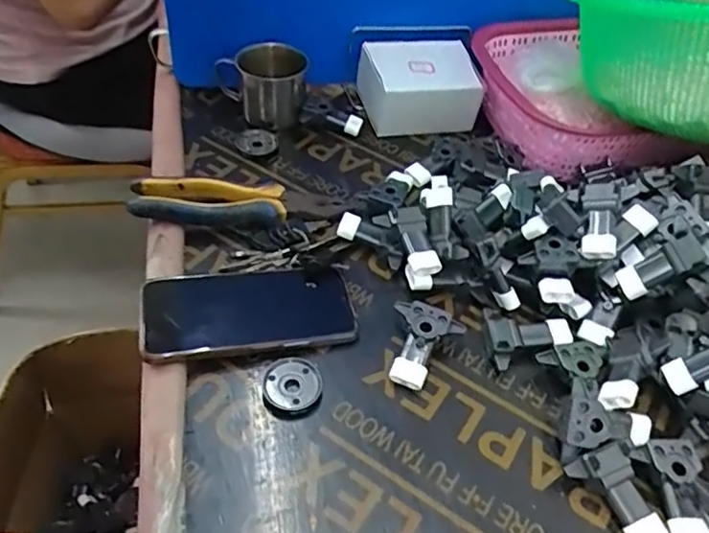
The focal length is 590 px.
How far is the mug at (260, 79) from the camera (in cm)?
64.1
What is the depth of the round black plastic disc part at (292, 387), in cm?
43.8
